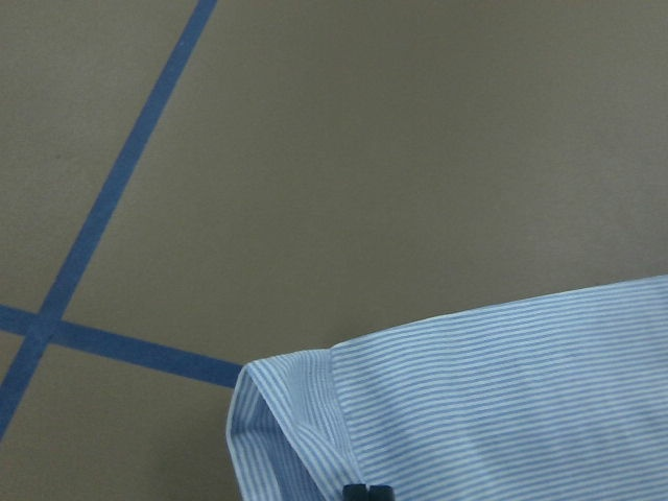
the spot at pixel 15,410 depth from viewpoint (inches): 7.3
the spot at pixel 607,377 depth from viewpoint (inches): 8.4
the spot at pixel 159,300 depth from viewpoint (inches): 8.2
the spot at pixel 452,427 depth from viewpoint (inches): 7.7
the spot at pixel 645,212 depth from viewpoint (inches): 10.0
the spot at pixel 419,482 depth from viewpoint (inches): 7.2
